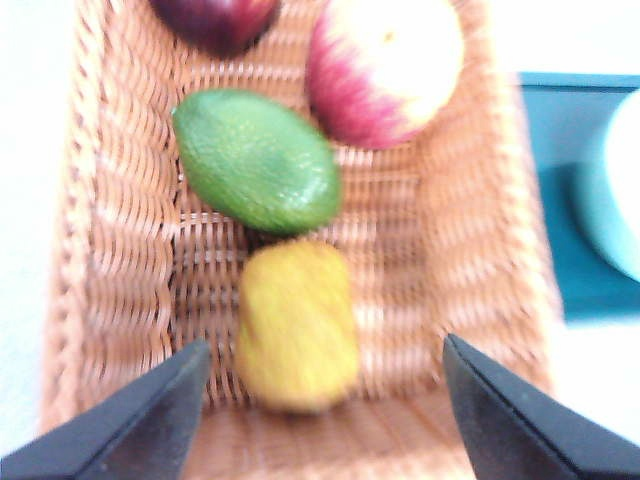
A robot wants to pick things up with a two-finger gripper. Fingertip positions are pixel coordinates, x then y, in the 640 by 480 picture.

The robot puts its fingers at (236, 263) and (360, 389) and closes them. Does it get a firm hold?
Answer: Yes

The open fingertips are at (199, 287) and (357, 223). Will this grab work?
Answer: No

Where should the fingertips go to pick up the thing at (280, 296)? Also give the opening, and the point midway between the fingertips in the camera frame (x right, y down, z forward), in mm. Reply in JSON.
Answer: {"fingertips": [[213, 328], [373, 317]], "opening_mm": 74, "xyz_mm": [-15, 38, 212]}

